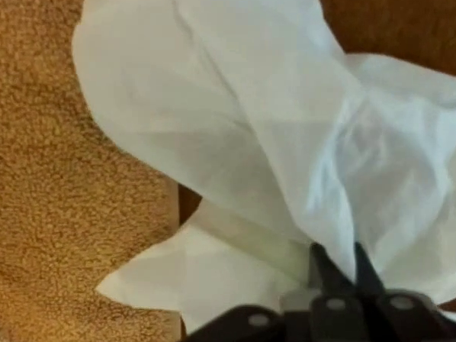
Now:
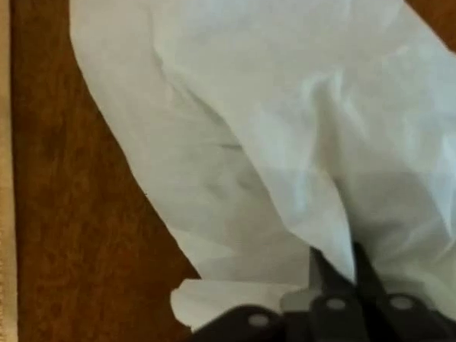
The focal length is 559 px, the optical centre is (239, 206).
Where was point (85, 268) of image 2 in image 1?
hidden
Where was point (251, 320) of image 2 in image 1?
on the gripper
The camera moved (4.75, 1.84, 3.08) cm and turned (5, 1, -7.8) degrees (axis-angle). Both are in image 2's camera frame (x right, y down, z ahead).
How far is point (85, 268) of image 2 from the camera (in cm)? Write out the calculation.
Same point in image 1: hidden, so can't triangulate
Depth by eye ≈ 20.9 cm
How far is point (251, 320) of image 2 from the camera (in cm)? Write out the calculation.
Same point in image 1: it moves with the camera, so can't triangulate
Depth by eye ≈ 11.9 cm
